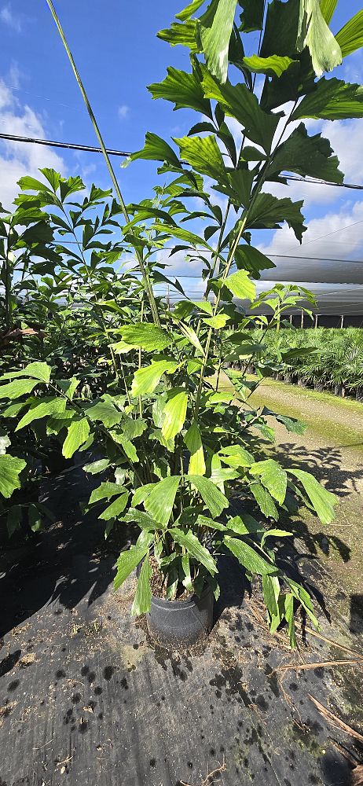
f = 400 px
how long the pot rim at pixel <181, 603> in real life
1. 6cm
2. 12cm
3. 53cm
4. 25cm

4

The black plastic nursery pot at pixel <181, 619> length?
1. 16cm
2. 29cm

2

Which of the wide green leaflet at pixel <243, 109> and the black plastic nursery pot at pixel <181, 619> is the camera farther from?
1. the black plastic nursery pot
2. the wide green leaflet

1

